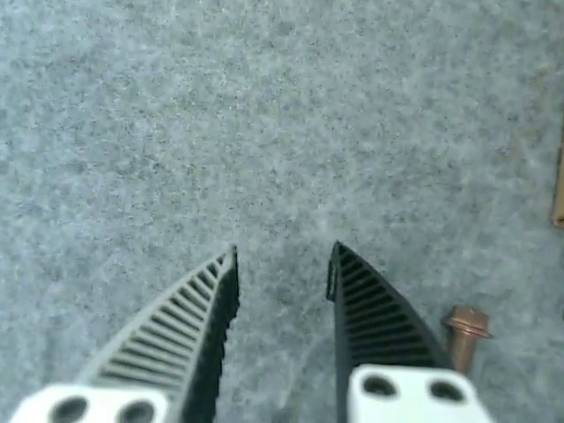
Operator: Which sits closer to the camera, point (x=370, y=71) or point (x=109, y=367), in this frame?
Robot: point (x=109, y=367)
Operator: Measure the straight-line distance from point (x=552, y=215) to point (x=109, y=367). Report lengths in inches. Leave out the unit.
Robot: 7.9
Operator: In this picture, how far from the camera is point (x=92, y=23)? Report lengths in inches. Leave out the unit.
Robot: 7.5
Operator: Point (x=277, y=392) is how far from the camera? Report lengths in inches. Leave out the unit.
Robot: 6.5
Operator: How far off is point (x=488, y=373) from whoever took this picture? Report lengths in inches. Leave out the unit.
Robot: 6.8
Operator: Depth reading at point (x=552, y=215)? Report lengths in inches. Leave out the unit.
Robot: 7.6
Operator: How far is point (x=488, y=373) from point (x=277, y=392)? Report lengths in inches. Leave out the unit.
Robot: 3.6
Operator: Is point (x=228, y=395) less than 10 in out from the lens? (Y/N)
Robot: Y
